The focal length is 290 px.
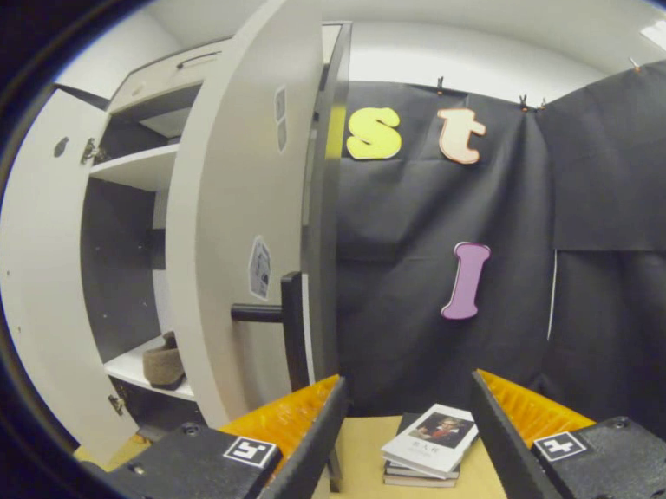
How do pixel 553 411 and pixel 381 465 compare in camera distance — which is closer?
pixel 553 411

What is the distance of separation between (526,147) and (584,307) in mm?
728

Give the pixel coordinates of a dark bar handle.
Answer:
(274,313)

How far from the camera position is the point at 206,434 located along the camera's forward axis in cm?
7.2

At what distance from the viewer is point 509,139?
2.784 feet

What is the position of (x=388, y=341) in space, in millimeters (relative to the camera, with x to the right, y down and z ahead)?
(169, 339, 842)

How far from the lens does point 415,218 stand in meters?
0.88

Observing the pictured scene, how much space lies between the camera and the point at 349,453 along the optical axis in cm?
56.1

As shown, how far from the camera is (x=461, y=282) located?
0.83 metres

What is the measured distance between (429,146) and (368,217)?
39.3 cm

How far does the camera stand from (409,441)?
19.03 inches

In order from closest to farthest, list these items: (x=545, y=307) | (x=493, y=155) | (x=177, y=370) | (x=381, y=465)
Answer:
1. (x=177, y=370)
2. (x=381, y=465)
3. (x=545, y=307)
4. (x=493, y=155)

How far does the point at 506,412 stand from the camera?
0.08 m

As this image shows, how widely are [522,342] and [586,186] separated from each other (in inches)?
26.98

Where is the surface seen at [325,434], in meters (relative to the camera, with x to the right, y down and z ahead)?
(-0.009, 0.091, 0.097)

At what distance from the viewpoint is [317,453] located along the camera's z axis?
8.3 centimetres

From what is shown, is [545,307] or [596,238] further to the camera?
[545,307]

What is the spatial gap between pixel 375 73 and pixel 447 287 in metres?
1.02
